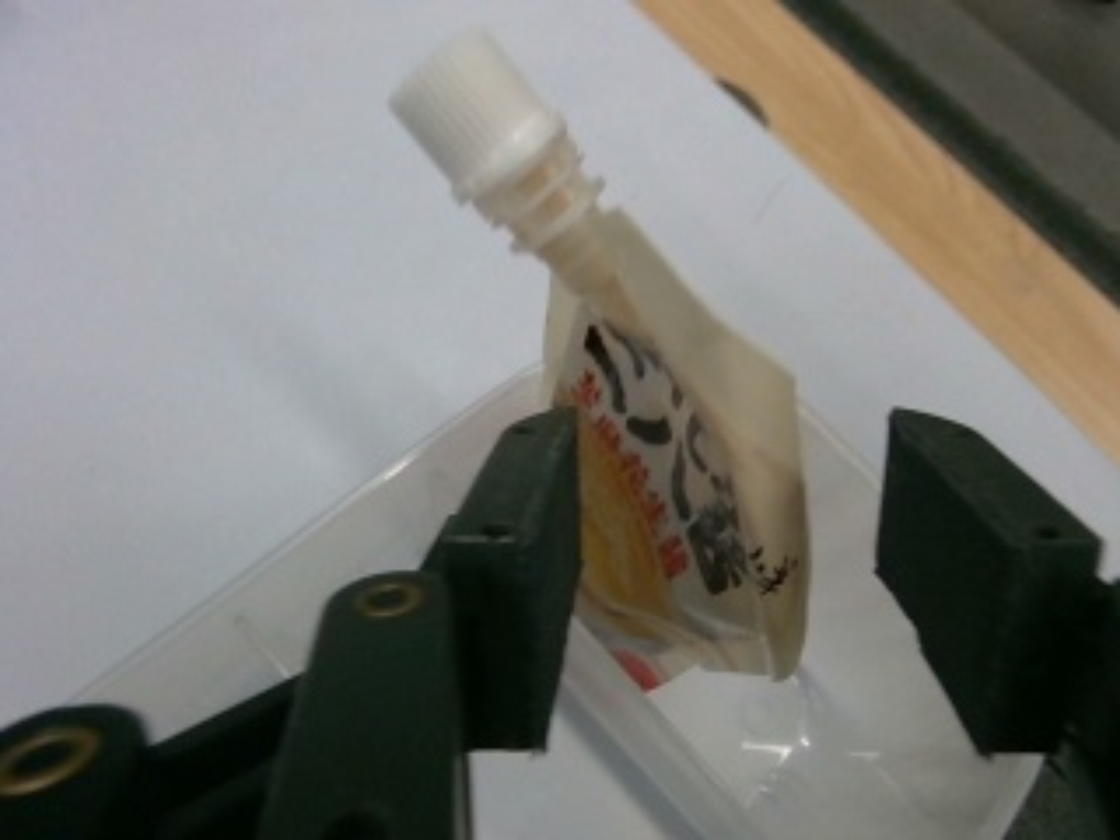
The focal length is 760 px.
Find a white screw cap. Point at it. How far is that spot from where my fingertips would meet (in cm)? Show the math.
Where the fingertips would meet: pixel (727, 463), depth: about 11.2 cm
White screw cap: pixel (470, 110), depth: about 10.1 cm
Forward = object depth - fingertip depth = 10.1 - 11.2 = -1.1 cm
Right of the fingertips: about -3.5 cm
Down from the fingertips: about -4.8 cm
Distance = sqrt(forward^2 + right^2 + down^2) = sqrt((-1.1)^2 + (-3.5)^2 + (-4.8)^2) = 6.0 cm
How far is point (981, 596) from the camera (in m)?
0.076
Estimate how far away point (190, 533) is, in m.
0.220
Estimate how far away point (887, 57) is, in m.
1.315
